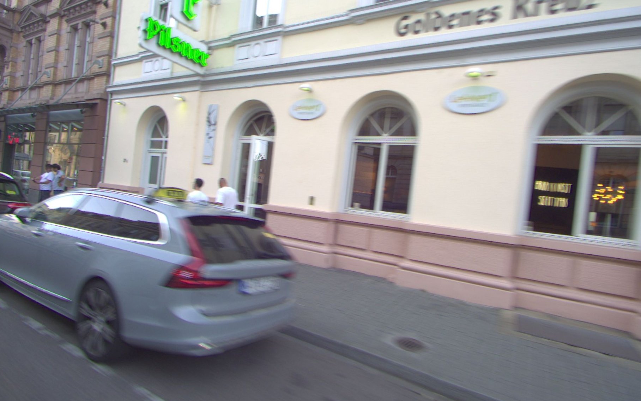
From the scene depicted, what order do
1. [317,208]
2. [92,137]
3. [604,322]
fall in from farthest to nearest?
1. [92,137]
2. [317,208]
3. [604,322]

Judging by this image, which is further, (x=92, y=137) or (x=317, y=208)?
(x=92, y=137)

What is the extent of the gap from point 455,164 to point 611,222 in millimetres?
16233

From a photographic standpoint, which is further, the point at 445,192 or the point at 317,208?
the point at 317,208

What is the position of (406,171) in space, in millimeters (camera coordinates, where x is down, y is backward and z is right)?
(-1101, -14223, 3468)

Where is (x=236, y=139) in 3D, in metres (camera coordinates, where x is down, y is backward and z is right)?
(-1.65, -9.82, -2.35)

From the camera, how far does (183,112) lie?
1032cm

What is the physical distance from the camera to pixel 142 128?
1171 cm

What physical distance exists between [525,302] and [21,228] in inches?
290

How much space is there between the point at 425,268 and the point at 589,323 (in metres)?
2.55

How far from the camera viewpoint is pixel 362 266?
745 centimetres

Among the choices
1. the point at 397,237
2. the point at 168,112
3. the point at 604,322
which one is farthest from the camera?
the point at 168,112

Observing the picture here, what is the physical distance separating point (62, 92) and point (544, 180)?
59.9 ft

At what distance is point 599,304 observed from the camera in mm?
5451

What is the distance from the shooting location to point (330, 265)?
303 inches

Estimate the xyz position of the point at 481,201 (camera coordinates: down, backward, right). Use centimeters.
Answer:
(2, -623, 286)

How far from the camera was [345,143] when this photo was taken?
26.3 feet

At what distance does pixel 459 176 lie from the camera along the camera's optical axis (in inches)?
254

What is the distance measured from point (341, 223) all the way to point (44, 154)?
549 inches

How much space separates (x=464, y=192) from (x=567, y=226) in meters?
6.44

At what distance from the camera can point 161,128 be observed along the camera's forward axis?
12195 millimetres

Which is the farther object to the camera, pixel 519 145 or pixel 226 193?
pixel 226 193

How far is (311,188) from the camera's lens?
8028mm
